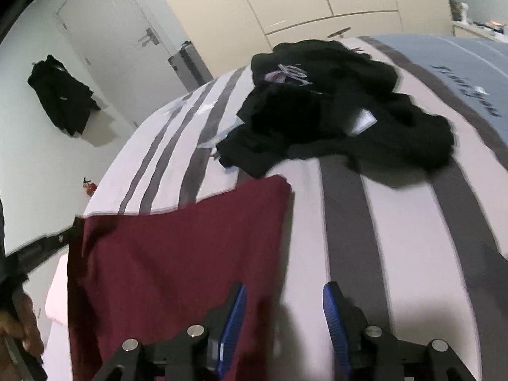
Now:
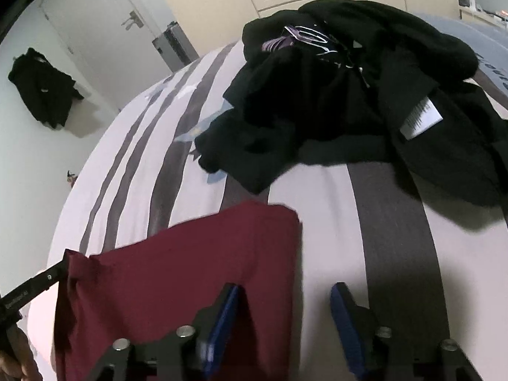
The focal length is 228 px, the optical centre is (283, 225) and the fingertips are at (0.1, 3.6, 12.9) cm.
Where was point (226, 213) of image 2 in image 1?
[241, 188]
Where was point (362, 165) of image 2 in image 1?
[327, 157]
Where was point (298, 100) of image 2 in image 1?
[286, 117]
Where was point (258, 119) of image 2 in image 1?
[261, 131]
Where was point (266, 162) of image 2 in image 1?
[264, 158]
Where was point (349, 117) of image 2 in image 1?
[322, 127]
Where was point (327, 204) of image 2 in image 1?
[303, 185]
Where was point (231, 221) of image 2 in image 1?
[244, 194]
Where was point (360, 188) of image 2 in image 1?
[326, 173]
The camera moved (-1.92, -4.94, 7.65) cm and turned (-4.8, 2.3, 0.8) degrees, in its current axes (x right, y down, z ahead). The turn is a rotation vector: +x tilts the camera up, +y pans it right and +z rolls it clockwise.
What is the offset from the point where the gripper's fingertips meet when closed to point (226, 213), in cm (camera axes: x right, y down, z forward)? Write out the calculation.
Same point in image 1: (241, 188)
Lens distortion: small
With the camera's turn undone = (241, 188) rotated by (4.8, -2.3, -0.8) degrees = (230, 168)
Disparity in y = 168 - 213 = -45 px
Pixels from centre = 168 - 225 = -57 px
Depth = (focal length * move down - pixels from centre * move ahead) / disparity = (228 * (-4.94) - (-57) * 7.65) / (-45) = (-1126.32 - (-436.05)) / (-45) = -690.27 / (-45) = 15.3 cm
Right of the camera = (x - centre x) * depth / focal length = (226 - 283) * 15.3 / 228 = -3.8 cm
Down from the camera = (y - centre y) * depth / focal length = (213 - 225) * 15.3 / 228 = -0.8 cm
From the fingertips = (right, down, depth) - fingertips = (-3.8, -0.8, 15.3) - (0.1, 3.6, 12.9) = (-3.9, -4.4, 2.4) cm
If I closed now, would that point be between the fingertips? no
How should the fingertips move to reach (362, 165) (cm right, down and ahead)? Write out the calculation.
Same point in image 1: (327, 157)
Lens distortion: small
With the camera's turn undone = (327, 157) rotated by (4.8, -2.3, -0.8) degrees = (318, 136)
Disparity in x = 318 - 362 = -44 px
Pixels from centre = 318 - 283 = 35 px
Depth = (focal length * move right - pixels from centre * move ahead) / disparity = (228 * (-1.92) - 35 * 7.65) / (-44) = (-437.76 - 267.75) / (-44) = -705.51 / (-44) = 16.0 cm
Right of the camera ~ 5.9 cm
Down from the camera ~ -4.5 cm
From the fingertips = (right, down, depth) - fingertips = (5.9, -4.5, 16.0) - (0.1, 3.6, 12.9) = (5.8, -8.1, 3.1) cm
If I closed now, would that point be between the fingertips? no
